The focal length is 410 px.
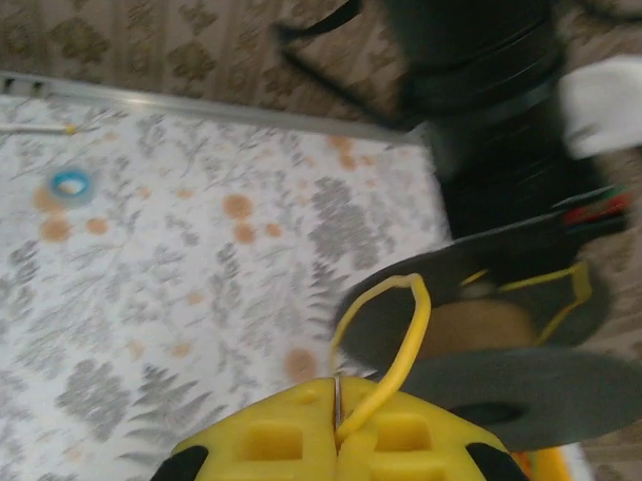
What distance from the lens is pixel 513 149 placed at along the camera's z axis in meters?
0.153

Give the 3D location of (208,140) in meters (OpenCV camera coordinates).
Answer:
(-0.155, -0.138, 0.571)

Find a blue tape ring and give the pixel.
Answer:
[68, 181]

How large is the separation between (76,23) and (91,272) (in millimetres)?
331

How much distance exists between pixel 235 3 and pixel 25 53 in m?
0.287

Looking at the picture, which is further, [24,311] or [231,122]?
[231,122]

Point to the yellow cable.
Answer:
(420, 321)

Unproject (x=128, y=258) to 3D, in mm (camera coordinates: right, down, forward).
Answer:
(-211, 20, 455)

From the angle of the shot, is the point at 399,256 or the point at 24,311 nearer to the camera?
the point at 24,311

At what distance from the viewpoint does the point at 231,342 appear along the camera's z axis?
1.482 ft

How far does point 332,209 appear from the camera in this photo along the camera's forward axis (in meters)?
0.593

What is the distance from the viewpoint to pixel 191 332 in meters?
0.442

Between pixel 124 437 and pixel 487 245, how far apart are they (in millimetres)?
372

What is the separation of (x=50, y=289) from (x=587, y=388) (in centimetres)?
45.9

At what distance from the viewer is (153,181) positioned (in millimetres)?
511

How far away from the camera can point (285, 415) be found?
73 millimetres

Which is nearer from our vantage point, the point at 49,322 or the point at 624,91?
the point at 624,91

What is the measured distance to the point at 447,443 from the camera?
6.2 cm

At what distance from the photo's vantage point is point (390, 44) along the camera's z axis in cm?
64.0

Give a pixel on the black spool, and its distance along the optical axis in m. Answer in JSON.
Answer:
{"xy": [517, 383], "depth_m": 0.218}
